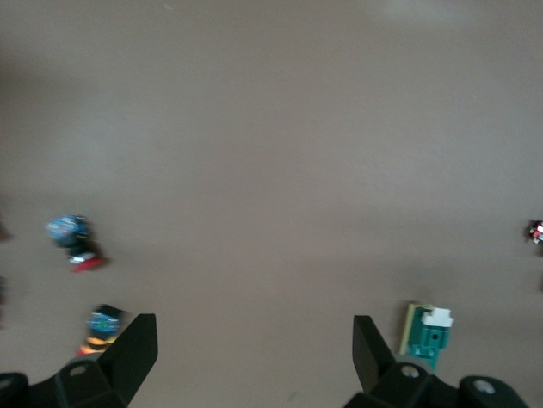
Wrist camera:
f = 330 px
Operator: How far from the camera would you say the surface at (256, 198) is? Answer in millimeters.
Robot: I'd estimate 489 millimeters.
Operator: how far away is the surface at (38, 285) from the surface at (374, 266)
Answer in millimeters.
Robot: Roughly 498 millimeters in a straight line.
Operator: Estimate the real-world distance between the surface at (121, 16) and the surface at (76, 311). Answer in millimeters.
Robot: Just about 424 millimeters.
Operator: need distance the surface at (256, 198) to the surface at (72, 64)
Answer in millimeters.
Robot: I get 314 millimeters.
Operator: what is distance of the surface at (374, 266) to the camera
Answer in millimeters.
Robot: Maybe 507 millimeters.
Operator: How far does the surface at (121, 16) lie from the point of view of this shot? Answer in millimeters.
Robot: The depth is 459 millimeters.
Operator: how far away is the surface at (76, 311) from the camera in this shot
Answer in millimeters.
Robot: It's roughly 489 millimeters from the lens.
